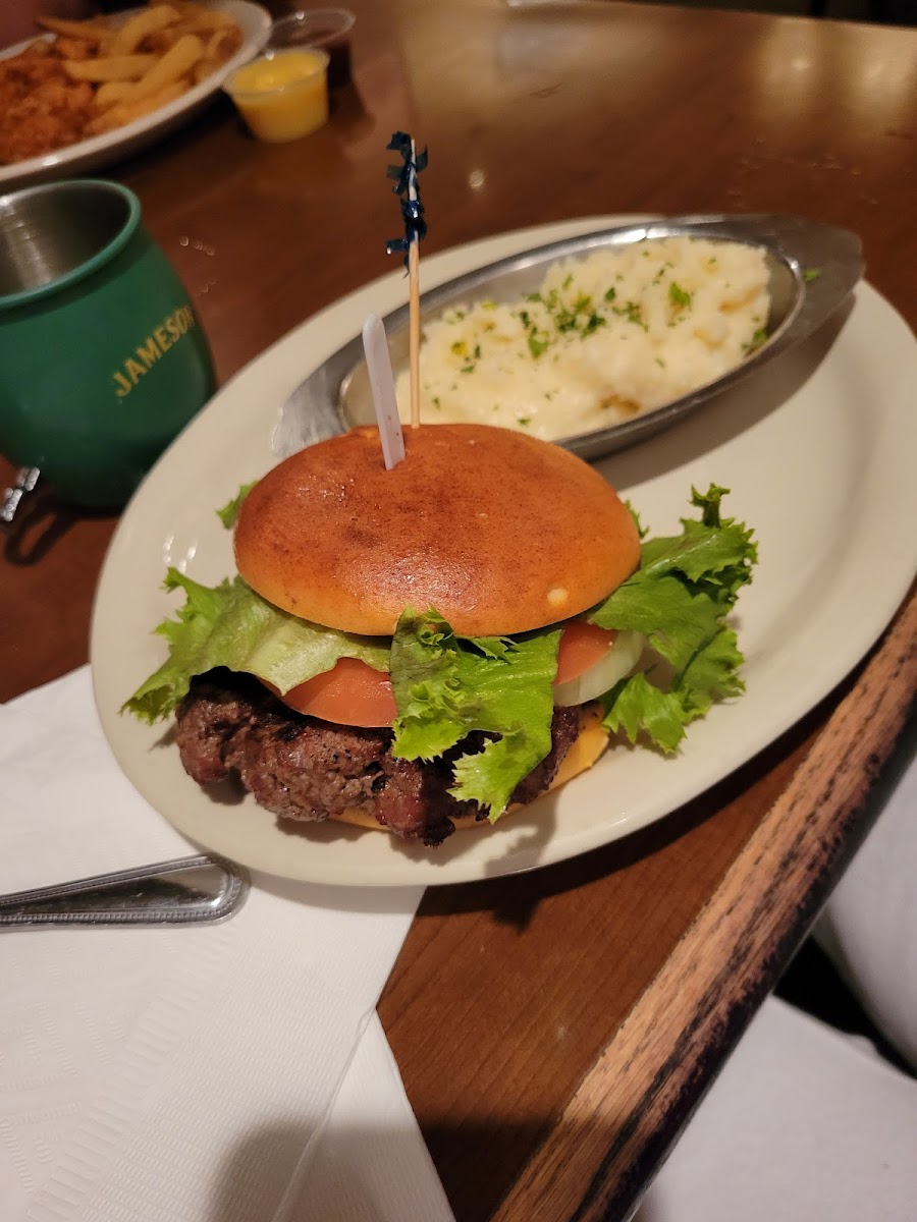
Q: How far does the silver oval serving dish lie from the point of view of this shot, in cm?
A: 32.8 cm
Q: i need the depth for the beef patty @ [331, 760]
(in cm)
A: 23.8 cm
Q: At what distance from the camera does the mashed potato appear, in cm?
A: 34.7 cm
Q: Do you think the spot at pixel [437, 345] or the spot at pixel [661, 711] is closer to the camera?
A: The spot at pixel [661, 711]
Q: What's the range from the camera to the bottom bun, in cm?
A: 24.3 cm
